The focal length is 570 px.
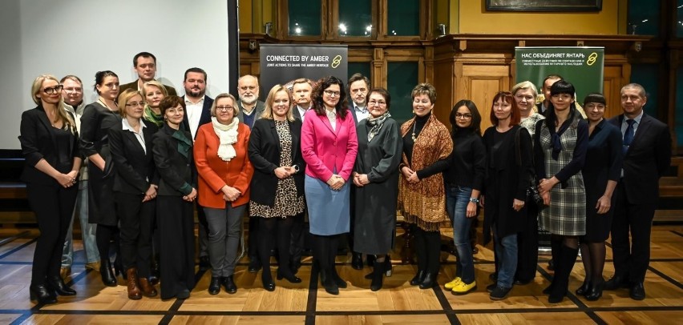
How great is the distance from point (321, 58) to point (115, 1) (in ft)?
5.97

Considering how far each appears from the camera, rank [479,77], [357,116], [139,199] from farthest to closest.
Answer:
1. [479,77]
2. [357,116]
3. [139,199]

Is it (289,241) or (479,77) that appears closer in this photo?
(289,241)

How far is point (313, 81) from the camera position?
197 inches

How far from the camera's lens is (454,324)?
3.14m

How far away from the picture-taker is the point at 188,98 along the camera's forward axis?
4.09 m

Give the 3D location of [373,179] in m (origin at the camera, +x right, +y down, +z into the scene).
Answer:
(0.19, 0.11, 3.47)

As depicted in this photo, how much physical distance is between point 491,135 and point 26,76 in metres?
4.01

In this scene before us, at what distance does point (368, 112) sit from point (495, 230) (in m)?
1.18

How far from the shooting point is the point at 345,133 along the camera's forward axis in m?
3.52

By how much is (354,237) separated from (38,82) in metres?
2.12

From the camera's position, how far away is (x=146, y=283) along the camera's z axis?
356 cm

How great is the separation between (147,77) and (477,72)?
430cm

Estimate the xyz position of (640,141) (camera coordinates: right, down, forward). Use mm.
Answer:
(1843, -131, 3490)

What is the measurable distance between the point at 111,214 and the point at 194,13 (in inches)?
78.7

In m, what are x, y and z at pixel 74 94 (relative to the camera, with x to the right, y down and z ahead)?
(-1.85, -0.48, 3.92)

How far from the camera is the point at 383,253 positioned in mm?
3611

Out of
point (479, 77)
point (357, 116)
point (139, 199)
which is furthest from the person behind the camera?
point (479, 77)

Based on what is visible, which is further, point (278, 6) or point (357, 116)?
point (278, 6)

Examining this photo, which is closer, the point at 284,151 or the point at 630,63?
the point at 284,151

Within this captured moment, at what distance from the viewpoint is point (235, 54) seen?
4875 millimetres

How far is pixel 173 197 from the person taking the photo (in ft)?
11.2

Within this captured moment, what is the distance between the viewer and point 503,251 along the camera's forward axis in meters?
3.50
